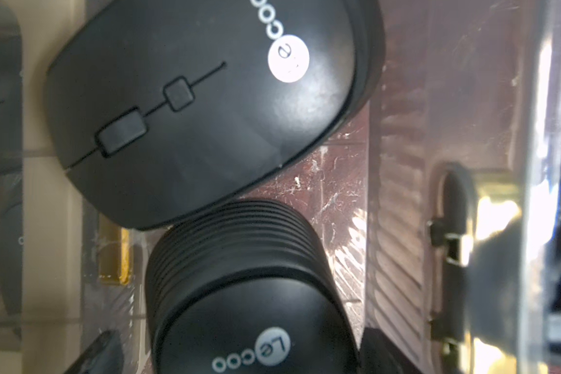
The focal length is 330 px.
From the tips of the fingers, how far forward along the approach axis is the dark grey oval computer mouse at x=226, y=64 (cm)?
1.7 cm
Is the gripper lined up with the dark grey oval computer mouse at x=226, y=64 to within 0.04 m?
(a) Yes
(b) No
b
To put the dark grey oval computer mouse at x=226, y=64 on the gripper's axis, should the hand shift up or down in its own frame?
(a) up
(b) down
a
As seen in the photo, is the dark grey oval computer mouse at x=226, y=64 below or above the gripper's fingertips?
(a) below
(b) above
b
